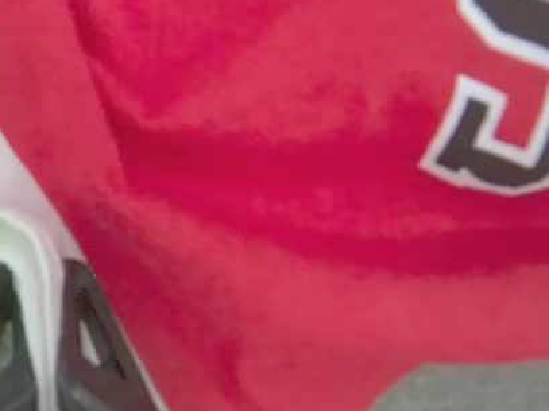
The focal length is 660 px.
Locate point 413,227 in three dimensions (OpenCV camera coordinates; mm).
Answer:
(23, 4, 129)

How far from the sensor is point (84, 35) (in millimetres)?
103

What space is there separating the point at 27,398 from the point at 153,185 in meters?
0.045

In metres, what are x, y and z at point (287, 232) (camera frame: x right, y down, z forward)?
(0.002, 0.005, 0.120)

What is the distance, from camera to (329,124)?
0.113m

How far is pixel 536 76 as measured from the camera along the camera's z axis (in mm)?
122

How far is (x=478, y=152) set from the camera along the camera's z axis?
0.125 metres

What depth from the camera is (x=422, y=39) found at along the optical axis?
116mm

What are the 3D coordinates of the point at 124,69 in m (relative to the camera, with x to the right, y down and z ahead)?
(-0.023, -0.022, 0.105)

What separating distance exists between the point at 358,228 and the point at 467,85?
2.8 cm

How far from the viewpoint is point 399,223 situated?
0.418 feet

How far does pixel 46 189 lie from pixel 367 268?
0.192 ft

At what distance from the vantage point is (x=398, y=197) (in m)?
0.126

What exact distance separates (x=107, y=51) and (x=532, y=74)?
0.067 metres

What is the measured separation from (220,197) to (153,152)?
0.014 meters

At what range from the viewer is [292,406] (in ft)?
0.391

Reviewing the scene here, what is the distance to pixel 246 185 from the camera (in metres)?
0.114
